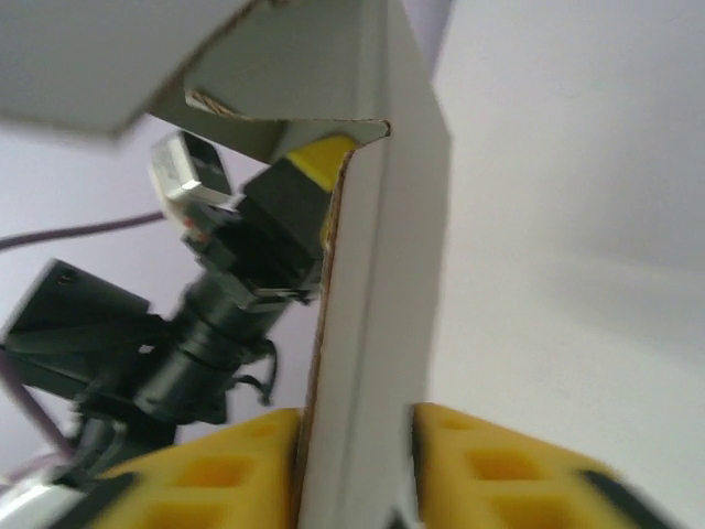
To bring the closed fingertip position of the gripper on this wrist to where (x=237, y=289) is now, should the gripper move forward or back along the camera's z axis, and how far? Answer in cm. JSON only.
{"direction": "forward", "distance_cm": 11.4}

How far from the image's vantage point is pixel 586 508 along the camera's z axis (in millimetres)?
55

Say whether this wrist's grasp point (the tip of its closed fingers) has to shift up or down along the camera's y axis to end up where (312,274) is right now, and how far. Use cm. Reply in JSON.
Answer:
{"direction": "up", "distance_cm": 3.0}

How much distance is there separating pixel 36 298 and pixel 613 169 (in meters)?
0.383

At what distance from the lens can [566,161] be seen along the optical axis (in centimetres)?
37.0

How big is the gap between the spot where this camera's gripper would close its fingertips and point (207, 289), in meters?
0.159

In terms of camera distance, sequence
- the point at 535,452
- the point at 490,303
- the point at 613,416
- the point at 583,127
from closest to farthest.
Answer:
1. the point at 535,452
2. the point at 613,416
3. the point at 583,127
4. the point at 490,303

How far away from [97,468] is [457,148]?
0.505 meters

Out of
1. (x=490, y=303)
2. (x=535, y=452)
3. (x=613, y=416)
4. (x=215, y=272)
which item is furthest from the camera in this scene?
(x=490, y=303)

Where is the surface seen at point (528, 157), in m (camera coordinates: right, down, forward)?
(0.170, -0.105, 0.420)

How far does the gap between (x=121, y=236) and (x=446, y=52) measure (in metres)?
0.565

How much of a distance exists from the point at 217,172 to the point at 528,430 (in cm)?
30.6

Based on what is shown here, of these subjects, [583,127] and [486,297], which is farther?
[486,297]

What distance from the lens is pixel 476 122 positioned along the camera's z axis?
20.90 inches

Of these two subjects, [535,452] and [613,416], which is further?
[613,416]

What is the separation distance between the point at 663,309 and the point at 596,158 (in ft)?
0.442

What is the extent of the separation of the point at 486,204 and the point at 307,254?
0.317 m

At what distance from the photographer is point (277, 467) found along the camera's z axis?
0.066 meters

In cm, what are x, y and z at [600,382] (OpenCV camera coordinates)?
(17.0, 8.2, 29.4)

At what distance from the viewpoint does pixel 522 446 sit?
7.1 centimetres

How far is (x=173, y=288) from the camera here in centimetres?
66.6

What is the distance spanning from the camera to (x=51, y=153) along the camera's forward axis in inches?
22.79

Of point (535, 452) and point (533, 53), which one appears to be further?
point (533, 53)

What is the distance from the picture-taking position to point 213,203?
0.842ft

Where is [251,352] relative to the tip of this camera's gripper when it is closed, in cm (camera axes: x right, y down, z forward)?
(-5.9, 1.4, 14.7)

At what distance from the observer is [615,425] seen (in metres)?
0.277

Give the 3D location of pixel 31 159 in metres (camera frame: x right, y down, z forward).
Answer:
(-0.437, -0.142, 0.575)
